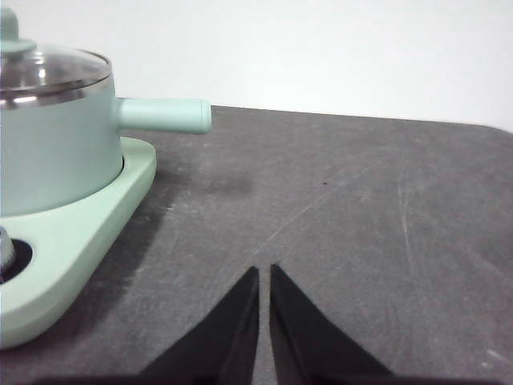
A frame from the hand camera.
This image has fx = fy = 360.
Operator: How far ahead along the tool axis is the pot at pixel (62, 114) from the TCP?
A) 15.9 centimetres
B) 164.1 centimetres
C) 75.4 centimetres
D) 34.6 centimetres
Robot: A
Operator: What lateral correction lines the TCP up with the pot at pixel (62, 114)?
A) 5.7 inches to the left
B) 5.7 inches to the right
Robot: A
